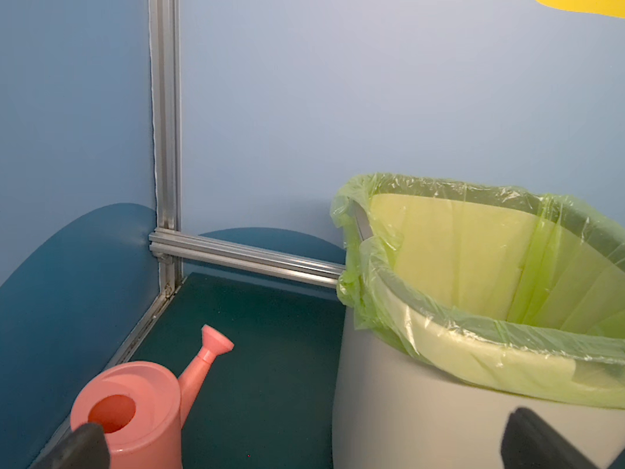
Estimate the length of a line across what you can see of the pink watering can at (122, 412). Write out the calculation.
True span ≈ 9.8 cm
Edge pixels: (78, 396), (180, 434)
Span in the image = √((180 − 78)² + (434 − 396)²) = 109 px
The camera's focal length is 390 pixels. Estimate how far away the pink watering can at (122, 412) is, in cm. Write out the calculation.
Depth = focal length × true span ÷ span in the image = 390 × 9.8 ÷ 109 = 35.1 cm
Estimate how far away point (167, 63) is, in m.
0.577
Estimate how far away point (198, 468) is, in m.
0.431
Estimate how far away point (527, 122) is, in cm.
54.6
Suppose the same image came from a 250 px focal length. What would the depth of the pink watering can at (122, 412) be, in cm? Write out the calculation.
Depth = focal length × true span ÷ span in the image = 250 × 9.8 ÷ 109 = 22.5 cm
